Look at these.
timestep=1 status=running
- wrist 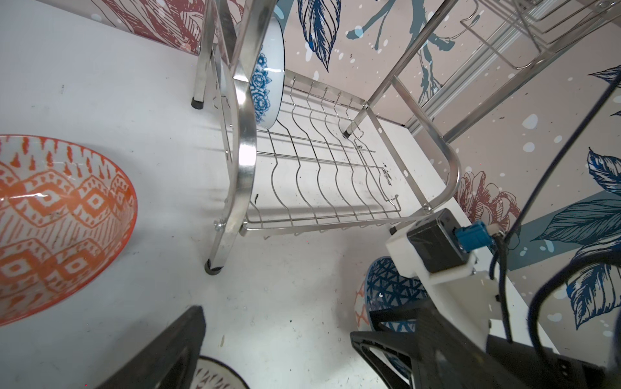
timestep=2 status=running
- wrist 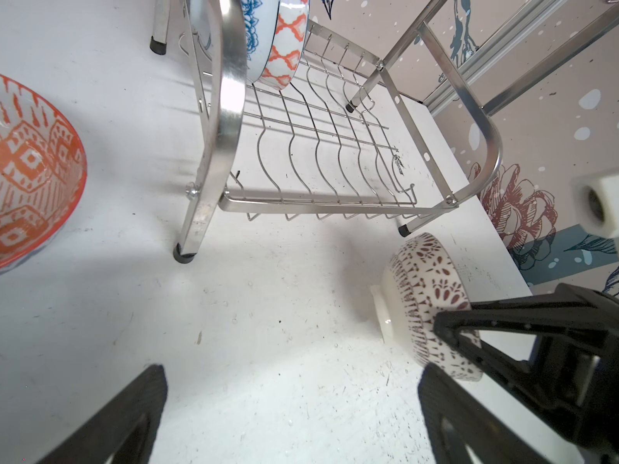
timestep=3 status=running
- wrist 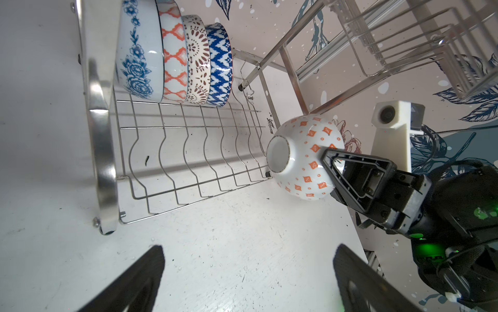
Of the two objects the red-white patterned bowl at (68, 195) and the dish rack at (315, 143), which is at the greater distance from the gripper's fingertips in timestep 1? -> The dish rack
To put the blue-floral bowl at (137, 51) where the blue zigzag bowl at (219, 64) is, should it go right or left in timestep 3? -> Right
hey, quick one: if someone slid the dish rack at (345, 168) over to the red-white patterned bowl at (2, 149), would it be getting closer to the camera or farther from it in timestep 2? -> Closer
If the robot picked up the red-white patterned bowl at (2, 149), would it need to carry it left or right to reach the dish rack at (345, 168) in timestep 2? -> Right
